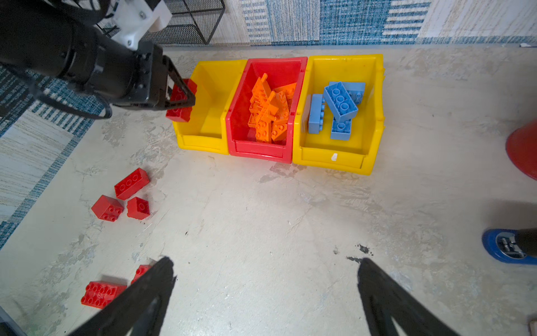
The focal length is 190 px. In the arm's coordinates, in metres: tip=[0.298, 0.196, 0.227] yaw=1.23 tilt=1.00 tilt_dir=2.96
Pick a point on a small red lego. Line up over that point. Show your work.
Small red lego: pixel (107, 208)
Where the gripper would land: (299, 277)
Offset right in the image ≈ -0.362 m
Offset up in the image ≈ 0.115 m
Image right, in the arm's axes = (cos(yaw), sin(yaw)) = (cos(1.23), sin(1.23)) = (0.334, 0.942)
Image up, in the arm's axes = (-sin(yaw), cos(yaw)) = (-0.942, 0.334)
Move = offset right × image right + offset up × image up = -0.362 × (0.334, 0.942) + 0.115 × (-0.942, 0.334) = (-0.229, -0.303) m
New position = tip + move = (0.298, 0.196) + (-0.229, -0.303) = (0.069, -0.107) m
Length of the move = √((-0.229)² + (-0.303)²) = 0.380 m
Lined up before the move (within 0.02 m)? 0.380 ≥ 0.02, so no
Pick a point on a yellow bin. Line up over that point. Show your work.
Yellow bin: pixel (351, 155)
Where the gripper would land: (299, 277)
Offset right in the image ≈ 0.095 m
Offset up in the image ≈ 0.147 m
Image right, in the arm's axes = (cos(yaw), sin(yaw)) = (cos(1.23), sin(1.23)) = (0.334, 0.942)
Image up, in the arm's axes = (-sin(yaw), cos(yaw)) = (-0.942, 0.334)
Move = offset right × image right + offset up × image up = 0.095 × (0.334, 0.942) + 0.147 × (-0.942, 0.334) = (-0.107, 0.139) m
New position = tip + move = (0.298, 0.196) + (-0.107, 0.139) = (0.191, 0.335) m
Length of the move = √((-0.107)² + 0.139²) = 0.175 m
Lined up before the move (within 0.02 m)? 0.175 ≥ 0.02, so no
